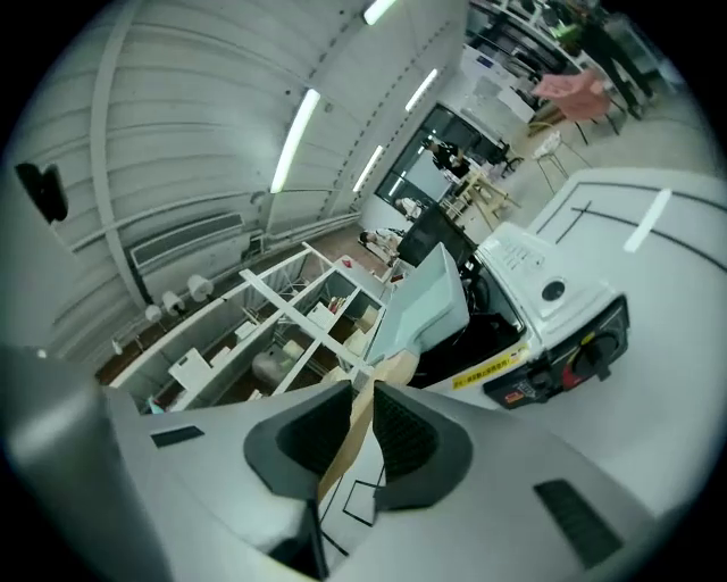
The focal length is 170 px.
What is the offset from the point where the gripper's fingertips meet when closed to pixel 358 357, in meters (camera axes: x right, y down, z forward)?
(-0.053, 0.497, 1.429)

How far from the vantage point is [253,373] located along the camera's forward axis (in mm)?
1141

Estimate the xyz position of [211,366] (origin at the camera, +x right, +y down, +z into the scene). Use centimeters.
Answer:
(-102.4, 46.0, 87.9)

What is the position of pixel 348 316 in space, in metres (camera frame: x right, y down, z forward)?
(-0.254, 0.287, 2.595)

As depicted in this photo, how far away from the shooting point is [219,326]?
4.434 ft

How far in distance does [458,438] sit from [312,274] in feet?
9.926

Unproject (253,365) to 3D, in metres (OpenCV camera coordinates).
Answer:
(-0.840, 0.512, 1.122)

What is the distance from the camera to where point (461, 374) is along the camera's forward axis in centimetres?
15.2

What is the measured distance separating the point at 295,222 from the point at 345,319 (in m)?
2.284

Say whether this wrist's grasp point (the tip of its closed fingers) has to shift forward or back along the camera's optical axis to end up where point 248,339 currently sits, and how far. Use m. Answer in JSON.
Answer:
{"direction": "forward", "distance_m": 1.005}

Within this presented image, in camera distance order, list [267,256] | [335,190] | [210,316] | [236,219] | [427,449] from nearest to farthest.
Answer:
1. [427,449]
2. [210,316]
3. [236,219]
4. [267,256]
5. [335,190]

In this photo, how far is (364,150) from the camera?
3.059 metres

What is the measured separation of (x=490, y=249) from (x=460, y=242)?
1253 millimetres

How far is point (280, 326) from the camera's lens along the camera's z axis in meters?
1.729

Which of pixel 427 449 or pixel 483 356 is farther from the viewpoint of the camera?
pixel 483 356

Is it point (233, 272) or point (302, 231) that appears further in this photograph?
point (302, 231)

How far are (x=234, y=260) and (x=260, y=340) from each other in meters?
1.298

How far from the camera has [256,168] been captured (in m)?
1.581

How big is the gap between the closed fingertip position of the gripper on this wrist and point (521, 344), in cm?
13.6

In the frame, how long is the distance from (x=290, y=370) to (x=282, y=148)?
6.869 feet

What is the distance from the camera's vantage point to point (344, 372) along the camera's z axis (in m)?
1.333

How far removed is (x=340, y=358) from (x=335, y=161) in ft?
11.313

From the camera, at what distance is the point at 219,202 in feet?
4.869

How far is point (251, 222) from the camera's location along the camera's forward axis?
215.7cm

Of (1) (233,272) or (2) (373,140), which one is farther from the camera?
(2) (373,140)

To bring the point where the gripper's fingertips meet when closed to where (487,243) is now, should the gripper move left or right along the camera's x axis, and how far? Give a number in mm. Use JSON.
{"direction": "right", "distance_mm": 229}

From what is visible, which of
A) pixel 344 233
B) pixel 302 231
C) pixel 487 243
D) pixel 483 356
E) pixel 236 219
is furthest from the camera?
pixel 344 233
